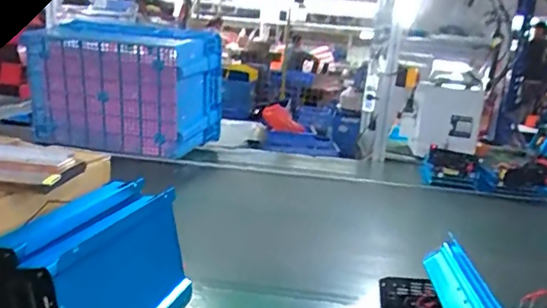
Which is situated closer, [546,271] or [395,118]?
[546,271]

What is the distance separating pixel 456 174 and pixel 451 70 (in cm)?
55.8

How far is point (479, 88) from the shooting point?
6.701 feet

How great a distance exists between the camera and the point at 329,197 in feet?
5.295

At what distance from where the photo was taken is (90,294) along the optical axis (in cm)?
77.7

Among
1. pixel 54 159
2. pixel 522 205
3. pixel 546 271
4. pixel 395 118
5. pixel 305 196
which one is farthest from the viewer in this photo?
pixel 395 118

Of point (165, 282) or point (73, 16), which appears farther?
point (73, 16)

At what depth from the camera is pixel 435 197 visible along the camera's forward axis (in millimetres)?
1582

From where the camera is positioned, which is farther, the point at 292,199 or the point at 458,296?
the point at 292,199

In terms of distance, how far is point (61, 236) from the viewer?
78.6 centimetres

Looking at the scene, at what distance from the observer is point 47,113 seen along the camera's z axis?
65.22 inches

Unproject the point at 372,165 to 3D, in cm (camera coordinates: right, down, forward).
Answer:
(38.1, 4.6, 195.8)

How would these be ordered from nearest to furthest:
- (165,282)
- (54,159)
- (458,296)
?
(458,296) < (54,159) < (165,282)

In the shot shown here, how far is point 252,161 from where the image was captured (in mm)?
1741

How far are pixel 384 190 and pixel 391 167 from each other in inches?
18.14

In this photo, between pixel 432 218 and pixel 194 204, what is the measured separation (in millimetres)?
665

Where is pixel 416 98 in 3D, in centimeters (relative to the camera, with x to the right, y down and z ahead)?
(61.1, -23.6, 216.7)

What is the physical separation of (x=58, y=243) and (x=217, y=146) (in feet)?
3.592

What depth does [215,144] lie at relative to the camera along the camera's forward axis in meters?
1.875

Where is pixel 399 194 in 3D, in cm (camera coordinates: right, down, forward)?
(38.7, 12.5, 155.5)

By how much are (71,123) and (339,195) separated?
2.923ft

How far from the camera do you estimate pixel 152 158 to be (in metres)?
1.604

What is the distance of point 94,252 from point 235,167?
896mm
